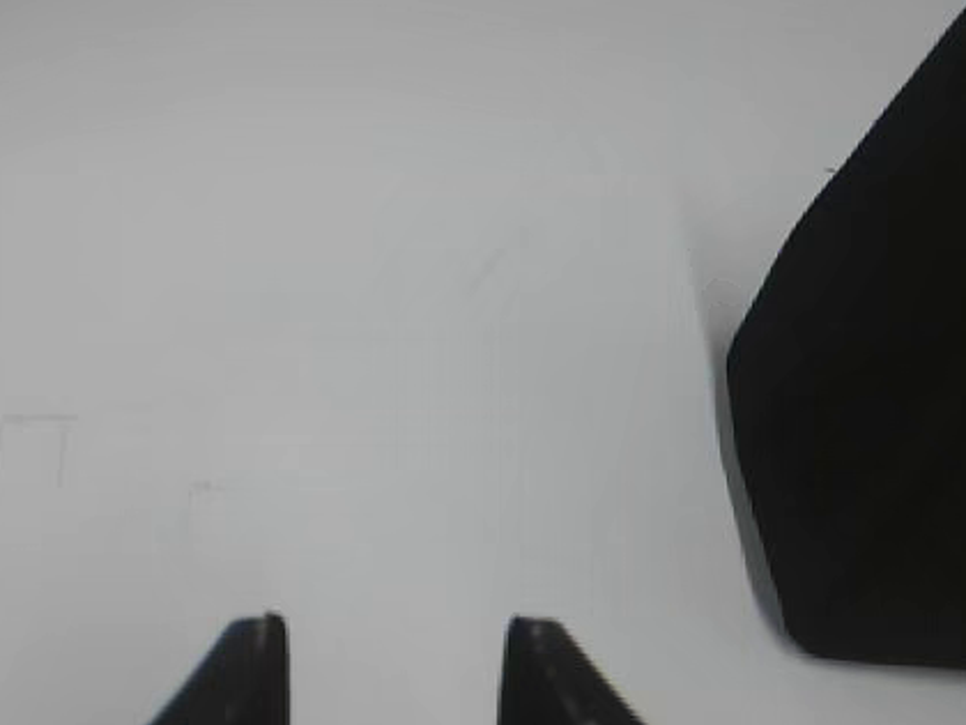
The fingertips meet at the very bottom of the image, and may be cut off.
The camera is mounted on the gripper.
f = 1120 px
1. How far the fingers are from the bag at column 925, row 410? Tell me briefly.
Distance from the fingertips to the bag: 24.7 cm.
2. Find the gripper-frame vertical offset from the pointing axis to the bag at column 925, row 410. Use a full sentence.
Shift 4.0 cm down.
